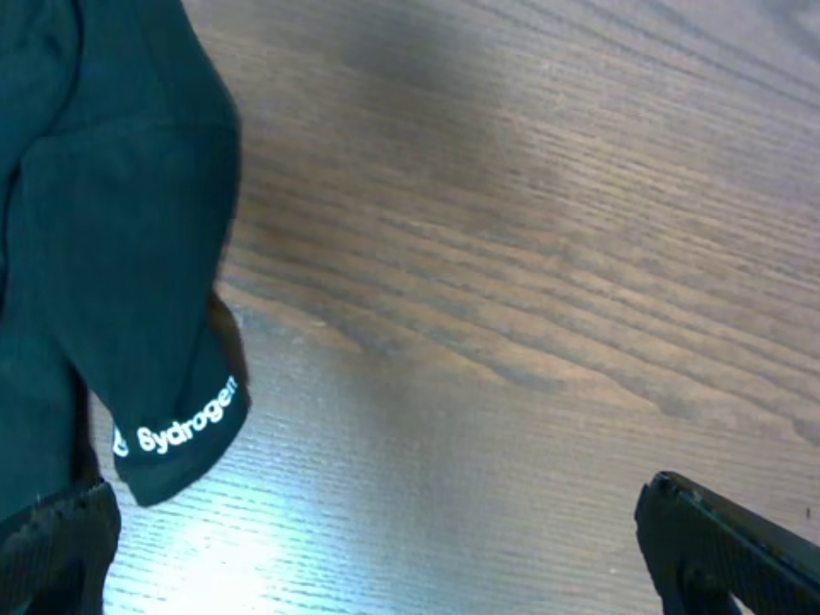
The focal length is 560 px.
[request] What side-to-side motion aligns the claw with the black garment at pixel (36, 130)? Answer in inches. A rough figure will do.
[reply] 6 to the left
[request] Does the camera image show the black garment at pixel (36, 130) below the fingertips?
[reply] no
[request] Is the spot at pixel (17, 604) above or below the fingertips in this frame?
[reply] below
